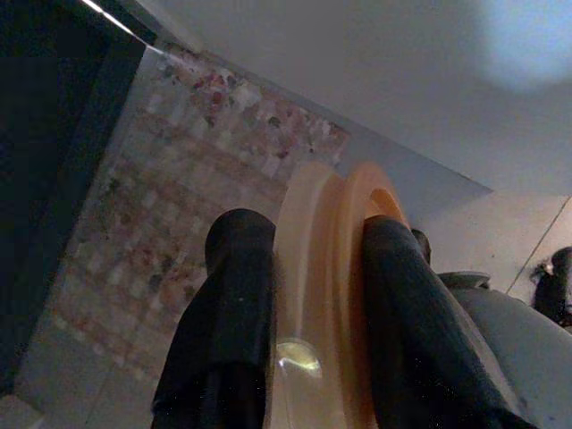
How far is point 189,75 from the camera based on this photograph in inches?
26.82

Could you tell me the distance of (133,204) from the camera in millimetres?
725

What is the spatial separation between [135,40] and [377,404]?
2.499ft

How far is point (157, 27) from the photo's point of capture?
0.638 m

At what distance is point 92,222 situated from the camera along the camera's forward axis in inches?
29.26

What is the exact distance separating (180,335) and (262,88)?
2.132 feet

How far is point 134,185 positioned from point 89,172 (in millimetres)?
99

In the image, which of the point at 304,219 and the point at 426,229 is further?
the point at 426,229

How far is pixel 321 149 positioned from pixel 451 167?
0.223m

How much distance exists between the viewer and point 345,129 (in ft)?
2.108

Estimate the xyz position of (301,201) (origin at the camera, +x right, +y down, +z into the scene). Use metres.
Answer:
(0.003, -0.003, 0.084)

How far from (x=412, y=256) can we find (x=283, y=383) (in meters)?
0.036

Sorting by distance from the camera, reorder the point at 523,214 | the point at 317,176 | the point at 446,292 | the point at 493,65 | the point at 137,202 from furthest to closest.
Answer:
1. the point at 137,202
2. the point at 523,214
3. the point at 493,65
4. the point at 317,176
5. the point at 446,292

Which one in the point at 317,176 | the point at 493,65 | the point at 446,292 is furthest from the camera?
the point at 493,65

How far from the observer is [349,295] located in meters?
0.071

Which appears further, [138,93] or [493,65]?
[138,93]

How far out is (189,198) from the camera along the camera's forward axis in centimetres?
70.5

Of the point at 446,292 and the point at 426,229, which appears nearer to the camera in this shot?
the point at 446,292

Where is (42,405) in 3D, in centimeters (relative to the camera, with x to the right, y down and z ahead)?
(-56.0, 44.0, 81.6)

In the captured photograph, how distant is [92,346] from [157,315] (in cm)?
17.6

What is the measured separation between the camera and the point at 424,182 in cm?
62.7

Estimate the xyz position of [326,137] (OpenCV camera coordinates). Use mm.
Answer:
(69, -136, 649)

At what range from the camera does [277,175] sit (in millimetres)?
671
